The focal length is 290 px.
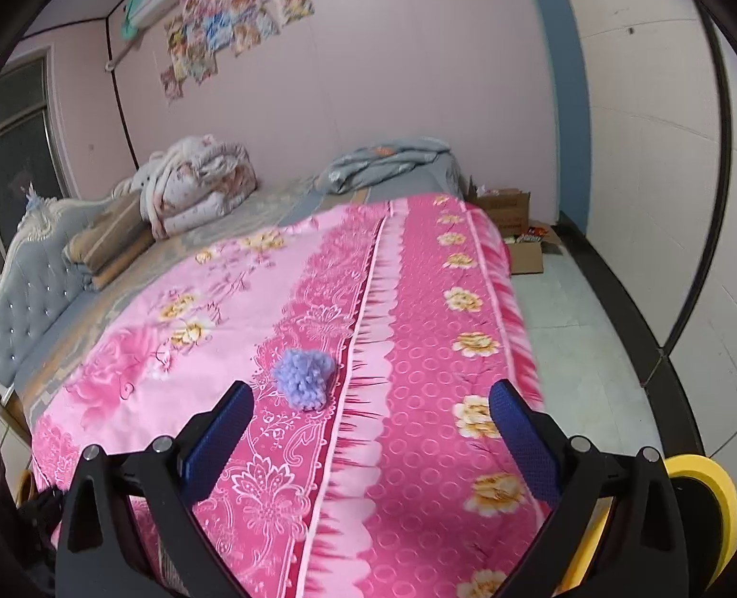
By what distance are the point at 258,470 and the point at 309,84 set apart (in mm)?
1713

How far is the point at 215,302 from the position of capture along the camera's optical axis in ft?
1.688

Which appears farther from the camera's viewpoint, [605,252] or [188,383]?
[605,252]

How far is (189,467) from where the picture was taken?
59 mm

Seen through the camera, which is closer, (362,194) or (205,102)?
(362,194)

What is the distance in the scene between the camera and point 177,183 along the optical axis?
1157 mm

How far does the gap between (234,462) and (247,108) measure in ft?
6.091

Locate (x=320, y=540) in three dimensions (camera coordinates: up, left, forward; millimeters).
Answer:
(-184, 38, 164)

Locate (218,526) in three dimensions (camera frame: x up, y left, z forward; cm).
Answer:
(-20.2, 13.4, 17.4)

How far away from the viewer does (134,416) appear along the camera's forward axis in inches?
12.37

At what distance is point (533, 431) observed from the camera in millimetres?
73

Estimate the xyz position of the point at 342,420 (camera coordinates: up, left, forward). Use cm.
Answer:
(-11.6, 2.5, 26.4)

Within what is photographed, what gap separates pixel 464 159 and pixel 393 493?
157.6 cm

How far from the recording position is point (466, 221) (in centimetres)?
56.7

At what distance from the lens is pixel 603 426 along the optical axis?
0.619 meters

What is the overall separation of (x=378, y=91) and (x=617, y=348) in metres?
1.623

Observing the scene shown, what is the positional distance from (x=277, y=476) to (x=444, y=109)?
1599mm

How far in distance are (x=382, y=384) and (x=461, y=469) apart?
4.71 inches

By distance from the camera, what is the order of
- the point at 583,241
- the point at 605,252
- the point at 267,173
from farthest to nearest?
the point at 267,173 → the point at 583,241 → the point at 605,252

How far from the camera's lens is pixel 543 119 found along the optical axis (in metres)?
1.117

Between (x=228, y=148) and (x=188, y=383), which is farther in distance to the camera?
(x=228, y=148)

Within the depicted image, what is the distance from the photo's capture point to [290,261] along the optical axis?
0.571m

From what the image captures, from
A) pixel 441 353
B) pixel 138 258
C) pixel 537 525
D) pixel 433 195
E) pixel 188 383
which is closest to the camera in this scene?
pixel 537 525
